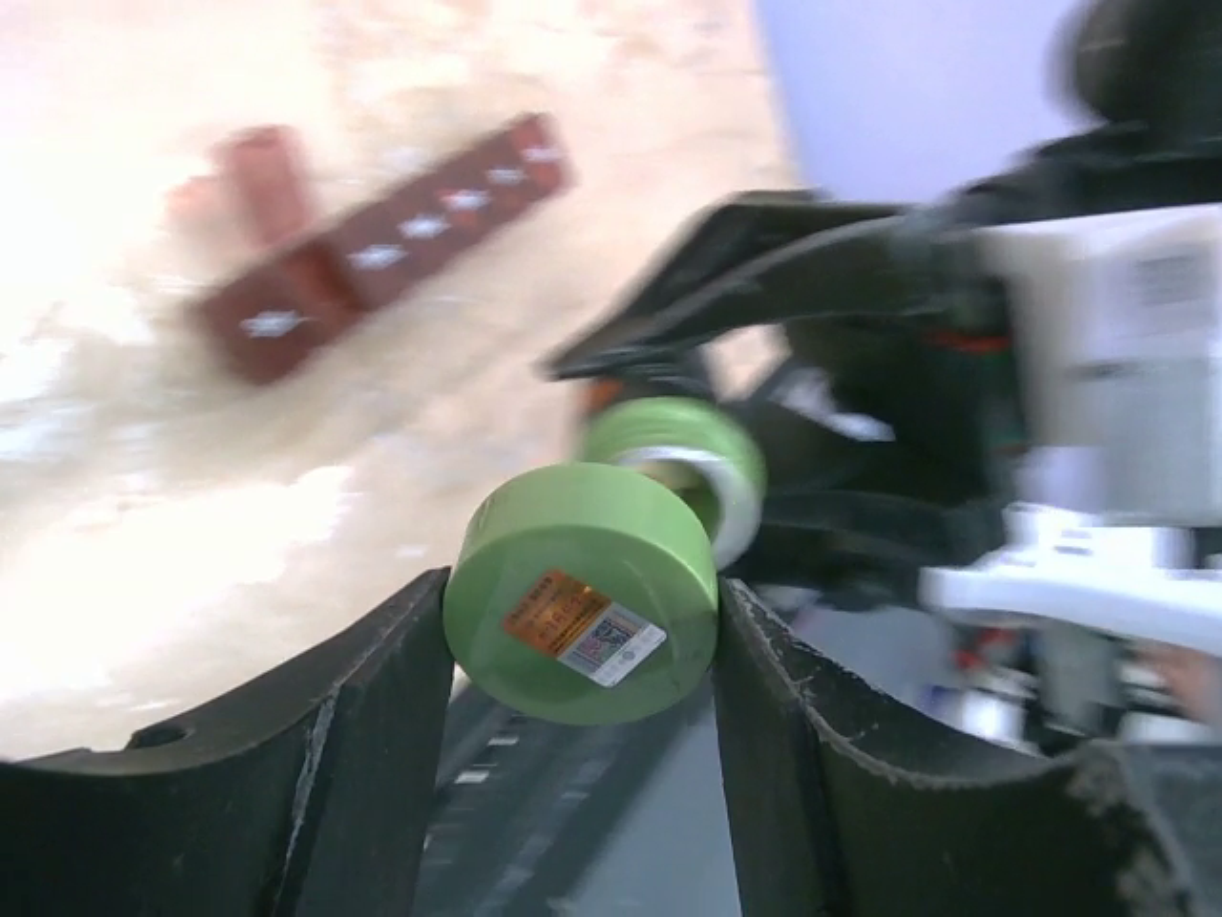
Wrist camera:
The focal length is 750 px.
### Tell me the distance from the camera to the dark red-brown container strip at x=260, y=161. Answer in centimeters. A rough figure will do. Answer in a sentence.
It's 26 cm away.

### would the dark red-brown container strip at x=260, y=161 be more than 5.3 cm across
no

